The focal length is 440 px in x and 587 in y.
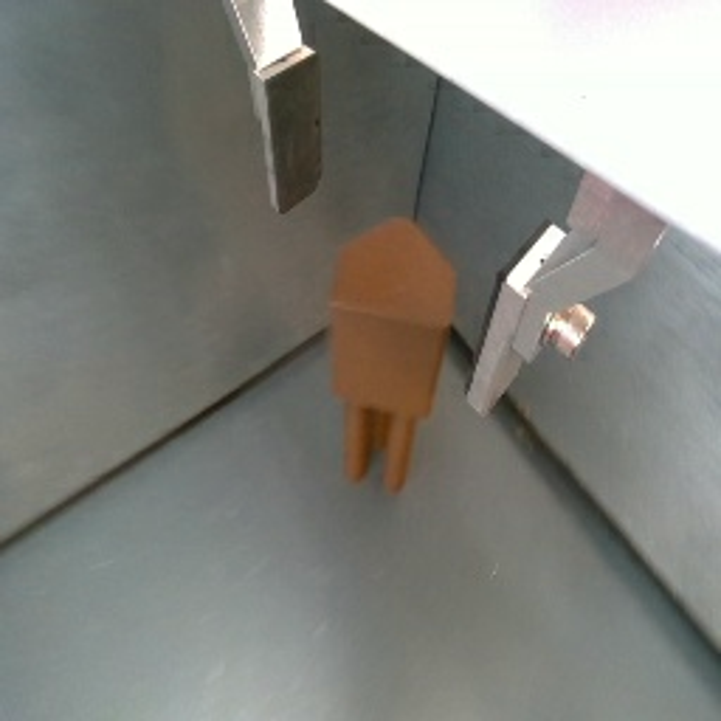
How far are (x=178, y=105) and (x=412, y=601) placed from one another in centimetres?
20.6

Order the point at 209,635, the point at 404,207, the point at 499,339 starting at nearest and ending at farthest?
the point at 499,339, the point at 209,635, the point at 404,207

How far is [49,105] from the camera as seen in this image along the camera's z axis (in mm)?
189

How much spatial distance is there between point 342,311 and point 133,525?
0.140 m

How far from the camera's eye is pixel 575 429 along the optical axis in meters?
0.216

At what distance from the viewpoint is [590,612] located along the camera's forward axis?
196mm

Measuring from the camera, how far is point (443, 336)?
142 mm

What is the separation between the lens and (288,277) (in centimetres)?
24.5

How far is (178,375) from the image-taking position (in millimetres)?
223

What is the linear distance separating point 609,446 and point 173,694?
209mm

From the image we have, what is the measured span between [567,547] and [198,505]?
17.9 centimetres

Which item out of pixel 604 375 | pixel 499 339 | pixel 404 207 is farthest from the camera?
pixel 404 207

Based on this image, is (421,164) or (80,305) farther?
(421,164)

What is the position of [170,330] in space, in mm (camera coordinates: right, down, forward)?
(-91, -12, 219)

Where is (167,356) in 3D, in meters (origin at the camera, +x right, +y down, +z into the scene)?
(-0.092, -0.003, 0.220)

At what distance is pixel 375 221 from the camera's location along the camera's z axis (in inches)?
10.48

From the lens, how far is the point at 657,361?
200mm

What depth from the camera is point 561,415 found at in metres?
0.220

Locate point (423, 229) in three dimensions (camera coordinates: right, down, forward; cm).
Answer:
(4.5, -6.3, 27.6)

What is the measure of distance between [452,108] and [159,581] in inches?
9.99

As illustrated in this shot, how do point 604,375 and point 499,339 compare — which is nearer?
point 499,339

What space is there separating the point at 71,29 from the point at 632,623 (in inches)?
12.43

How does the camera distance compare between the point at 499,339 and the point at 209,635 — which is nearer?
the point at 499,339
